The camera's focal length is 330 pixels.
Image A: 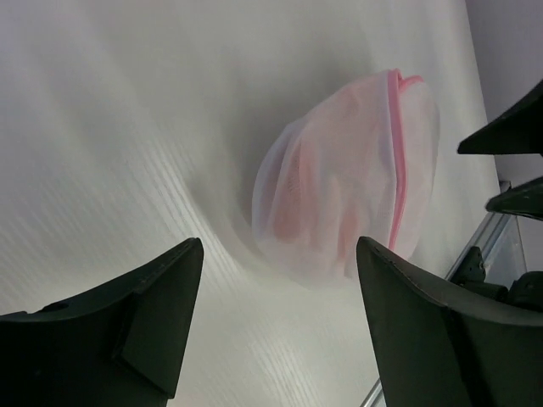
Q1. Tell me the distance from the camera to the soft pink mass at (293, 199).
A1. Its depth is about 23.5cm.

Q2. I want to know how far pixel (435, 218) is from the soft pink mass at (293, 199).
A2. Roughly 34.2cm in a straight line.

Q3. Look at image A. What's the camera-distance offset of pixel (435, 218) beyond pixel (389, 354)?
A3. Approximately 38.7cm.

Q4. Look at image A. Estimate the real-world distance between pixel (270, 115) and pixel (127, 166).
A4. My estimate is 12.6cm.

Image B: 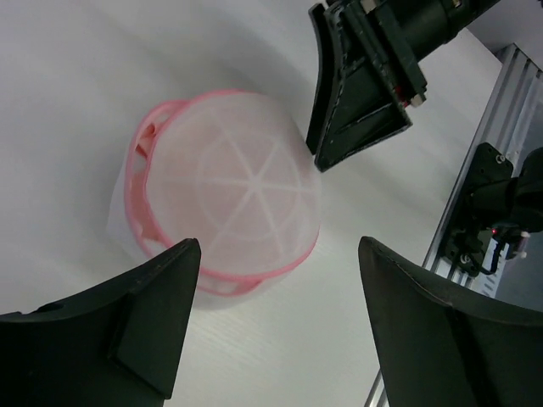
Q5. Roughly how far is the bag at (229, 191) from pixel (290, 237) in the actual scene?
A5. About 6.5cm.

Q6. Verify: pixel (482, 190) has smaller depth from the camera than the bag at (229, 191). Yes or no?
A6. no

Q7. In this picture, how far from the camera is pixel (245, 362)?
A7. It's 33.9cm away.

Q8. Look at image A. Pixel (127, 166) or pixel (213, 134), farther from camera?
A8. Pixel (213, 134) lies farther out.

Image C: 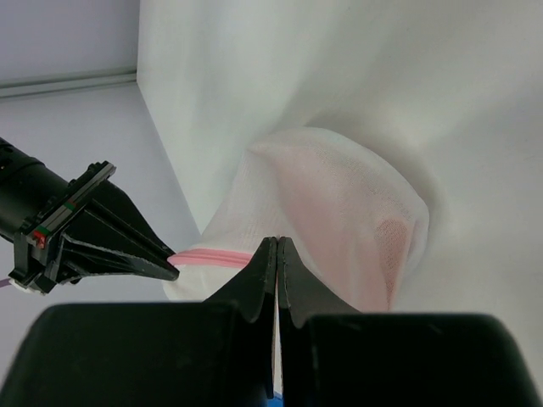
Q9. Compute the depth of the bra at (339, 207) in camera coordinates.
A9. 22.0cm.

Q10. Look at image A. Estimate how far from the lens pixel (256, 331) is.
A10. It's 28.9cm away.

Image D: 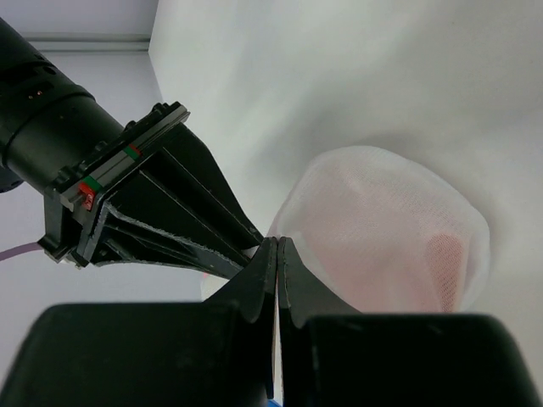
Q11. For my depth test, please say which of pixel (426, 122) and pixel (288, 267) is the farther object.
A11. The more distant is pixel (426, 122).

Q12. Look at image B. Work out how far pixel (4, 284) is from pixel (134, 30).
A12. About 26.9cm, straight-line.

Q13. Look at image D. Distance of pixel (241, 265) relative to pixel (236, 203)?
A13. About 3.2cm apart.

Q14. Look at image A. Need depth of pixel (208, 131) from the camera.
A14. About 25.5cm.

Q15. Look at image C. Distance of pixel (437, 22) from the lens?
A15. Depth: 18.0cm.

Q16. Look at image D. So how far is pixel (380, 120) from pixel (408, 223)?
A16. Looks like 8.4cm.

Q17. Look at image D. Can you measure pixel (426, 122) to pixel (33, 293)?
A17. About 63.1cm, straight-line.

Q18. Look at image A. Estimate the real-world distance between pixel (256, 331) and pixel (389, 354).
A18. About 20.3cm.

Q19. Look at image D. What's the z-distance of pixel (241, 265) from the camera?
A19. It's roughly 16.0cm from the lens.

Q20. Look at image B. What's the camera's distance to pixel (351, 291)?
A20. I'd estimate 39.5cm.

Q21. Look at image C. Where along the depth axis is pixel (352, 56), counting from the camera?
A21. It's about 23.4cm away.

